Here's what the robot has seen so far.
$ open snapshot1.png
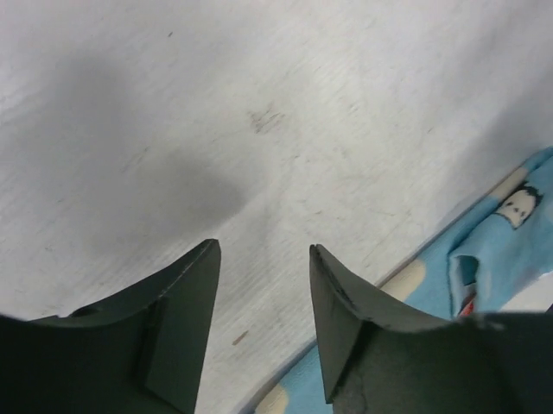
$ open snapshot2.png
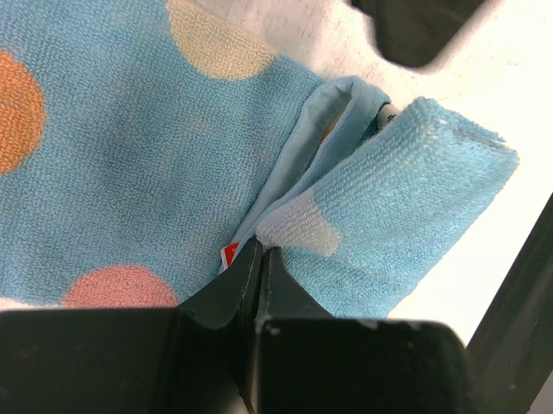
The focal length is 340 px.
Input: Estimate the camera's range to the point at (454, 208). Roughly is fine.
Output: 0.12 metres
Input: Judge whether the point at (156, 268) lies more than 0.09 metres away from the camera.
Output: Yep
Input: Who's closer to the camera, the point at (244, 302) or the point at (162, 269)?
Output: The point at (244, 302)
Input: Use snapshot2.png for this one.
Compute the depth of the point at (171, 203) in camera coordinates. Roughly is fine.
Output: 0.14 metres
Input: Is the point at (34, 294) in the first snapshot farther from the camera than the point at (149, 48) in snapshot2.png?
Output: Yep
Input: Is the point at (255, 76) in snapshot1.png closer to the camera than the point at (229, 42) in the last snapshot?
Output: Nope
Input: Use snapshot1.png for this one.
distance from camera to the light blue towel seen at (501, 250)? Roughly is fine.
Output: 0.27 metres
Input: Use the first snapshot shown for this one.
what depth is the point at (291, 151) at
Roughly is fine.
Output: 0.18 metres
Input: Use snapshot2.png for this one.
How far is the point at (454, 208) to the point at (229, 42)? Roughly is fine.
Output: 0.10 metres
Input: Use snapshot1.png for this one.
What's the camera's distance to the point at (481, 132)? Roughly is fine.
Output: 0.26 metres
